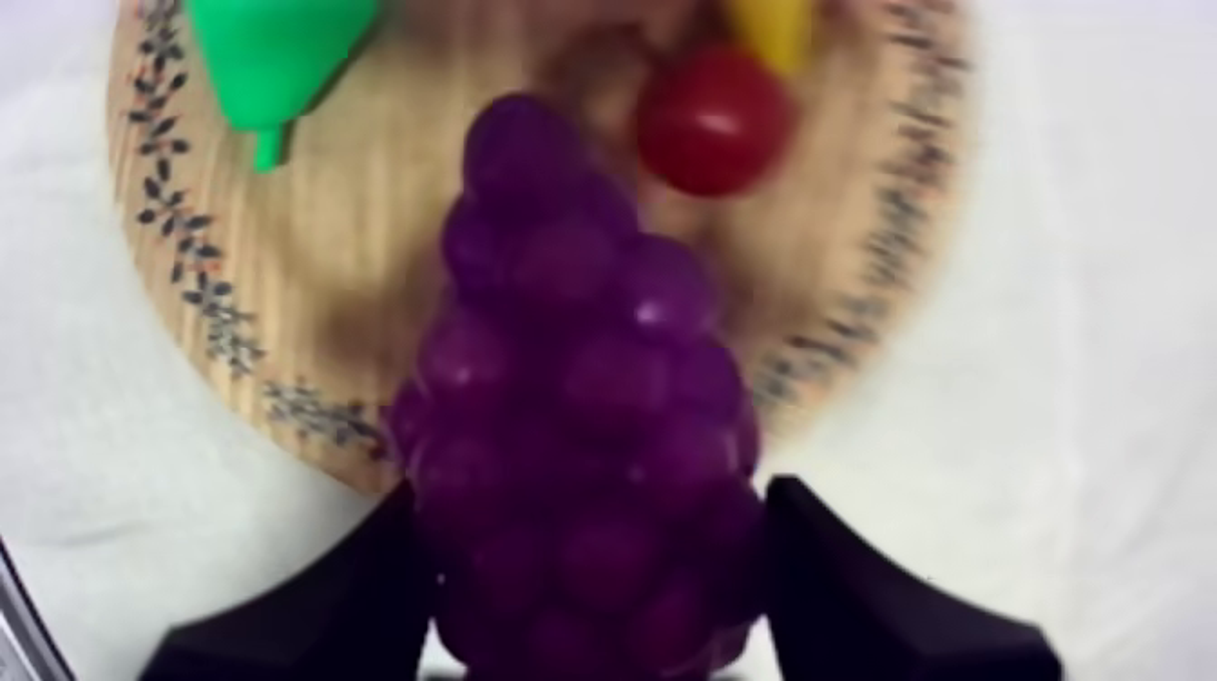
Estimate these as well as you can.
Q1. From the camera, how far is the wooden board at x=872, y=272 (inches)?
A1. ~9.0in

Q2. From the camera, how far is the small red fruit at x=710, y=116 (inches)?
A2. ~7.1in

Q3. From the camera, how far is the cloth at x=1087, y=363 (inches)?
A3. ~10.3in

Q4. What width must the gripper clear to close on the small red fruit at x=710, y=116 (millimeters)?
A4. ~40mm

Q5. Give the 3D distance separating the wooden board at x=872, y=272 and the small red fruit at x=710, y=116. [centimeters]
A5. ~8.6cm

